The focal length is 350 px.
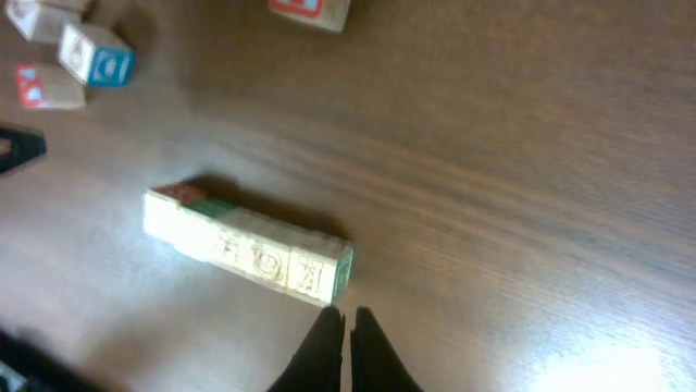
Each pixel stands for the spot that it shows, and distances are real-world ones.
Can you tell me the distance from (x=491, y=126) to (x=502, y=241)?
0.061m

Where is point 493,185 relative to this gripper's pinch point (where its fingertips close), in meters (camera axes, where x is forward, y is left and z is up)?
(0.090, -0.078, 0.040)

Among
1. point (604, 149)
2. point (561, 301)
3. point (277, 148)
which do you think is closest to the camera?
point (604, 149)

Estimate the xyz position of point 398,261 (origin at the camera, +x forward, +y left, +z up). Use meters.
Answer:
(0.215, -0.033, -0.041)

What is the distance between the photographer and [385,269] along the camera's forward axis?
220 millimetres

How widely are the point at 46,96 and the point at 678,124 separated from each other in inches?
15.34

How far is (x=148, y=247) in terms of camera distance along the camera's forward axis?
11.95 inches

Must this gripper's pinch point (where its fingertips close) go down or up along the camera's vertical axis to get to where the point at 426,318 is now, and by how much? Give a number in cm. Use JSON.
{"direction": "down", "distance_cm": 4.1}

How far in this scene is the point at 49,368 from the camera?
16.74 inches

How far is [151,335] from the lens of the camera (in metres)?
0.332

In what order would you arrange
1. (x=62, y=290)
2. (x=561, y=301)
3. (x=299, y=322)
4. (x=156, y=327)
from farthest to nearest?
(x=62, y=290) → (x=156, y=327) → (x=299, y=322) → (x=561, y=301)

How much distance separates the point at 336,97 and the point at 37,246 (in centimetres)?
38.2

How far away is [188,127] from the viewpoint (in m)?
0.256

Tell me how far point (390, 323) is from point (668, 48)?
196mm

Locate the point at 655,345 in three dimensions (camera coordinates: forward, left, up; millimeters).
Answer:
(172, -153, -74)

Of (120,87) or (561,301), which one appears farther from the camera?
(120,87)

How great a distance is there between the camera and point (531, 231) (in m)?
0.182

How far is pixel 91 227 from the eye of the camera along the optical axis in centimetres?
32.9

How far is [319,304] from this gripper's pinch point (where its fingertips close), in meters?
0.152

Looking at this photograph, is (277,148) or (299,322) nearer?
(277,148)

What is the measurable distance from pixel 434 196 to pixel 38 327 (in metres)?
0.490

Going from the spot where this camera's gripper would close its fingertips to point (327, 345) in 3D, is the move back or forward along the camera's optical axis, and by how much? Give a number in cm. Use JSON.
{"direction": "back", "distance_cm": 2.4}

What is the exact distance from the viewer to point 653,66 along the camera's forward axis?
149mm

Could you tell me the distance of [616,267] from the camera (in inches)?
6.73

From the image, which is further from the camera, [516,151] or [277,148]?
[277,148]

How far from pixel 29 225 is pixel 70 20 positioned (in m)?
0.231

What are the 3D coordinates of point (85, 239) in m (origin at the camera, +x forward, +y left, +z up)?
(0.337, 0.250, -0.042)
